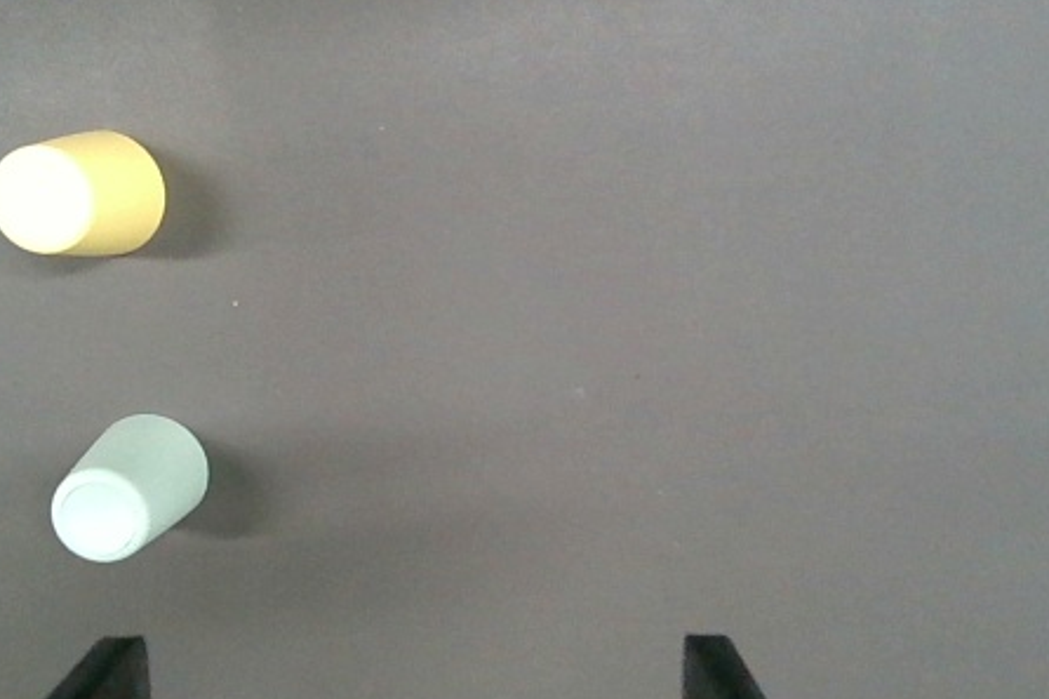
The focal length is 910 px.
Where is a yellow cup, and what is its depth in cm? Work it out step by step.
Location: (78, 196)
Edge pixels: (76, 135), (76, 255)
Size in the image = 255 - 135 = 120 px
Real size ≈ 6.7 cm
Depth = focal length · real size / size in the image = 910 · 6.7 / 120 = 50.8 cm
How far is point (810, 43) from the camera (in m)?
0.533
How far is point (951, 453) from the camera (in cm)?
58.4
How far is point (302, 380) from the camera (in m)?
0.580
